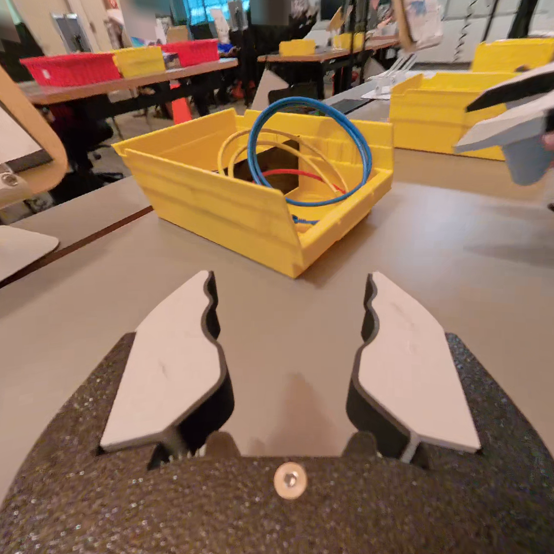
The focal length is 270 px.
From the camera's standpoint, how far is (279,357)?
221mm

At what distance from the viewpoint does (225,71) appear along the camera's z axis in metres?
2.791

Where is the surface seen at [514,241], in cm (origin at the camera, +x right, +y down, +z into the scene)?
(27.5, -4.0, 30.0)

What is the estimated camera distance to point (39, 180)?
1.066 ft

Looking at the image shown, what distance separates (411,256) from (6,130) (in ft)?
1.476

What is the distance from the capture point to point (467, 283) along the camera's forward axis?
0.849 feet

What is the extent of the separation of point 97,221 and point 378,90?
1.006 metres

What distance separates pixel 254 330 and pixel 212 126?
36.4 centimetres

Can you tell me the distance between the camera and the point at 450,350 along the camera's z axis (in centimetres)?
7.7

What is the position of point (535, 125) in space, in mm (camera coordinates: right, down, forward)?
(181, -105, 186)

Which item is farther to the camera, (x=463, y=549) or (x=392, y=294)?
(x=392, y=294)

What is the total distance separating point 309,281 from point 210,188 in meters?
0.136

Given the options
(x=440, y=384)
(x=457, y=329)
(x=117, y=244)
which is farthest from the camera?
(x=117, y=244)

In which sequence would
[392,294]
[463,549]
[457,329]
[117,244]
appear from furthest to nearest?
1. [117,244]
2. [457,329]
3. [392,294]
4. [463,549]

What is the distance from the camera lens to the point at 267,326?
0.247 meters

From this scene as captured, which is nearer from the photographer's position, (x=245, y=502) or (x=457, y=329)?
(x=245, y=502)

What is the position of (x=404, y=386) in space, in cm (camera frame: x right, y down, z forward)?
(3.3, 2.9, 6.7)

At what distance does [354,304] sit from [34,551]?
24.2 centimetres

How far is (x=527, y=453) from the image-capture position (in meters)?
0.051

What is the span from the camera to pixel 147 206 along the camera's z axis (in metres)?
0.466

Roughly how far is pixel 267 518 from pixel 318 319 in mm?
209

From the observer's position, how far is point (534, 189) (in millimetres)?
384
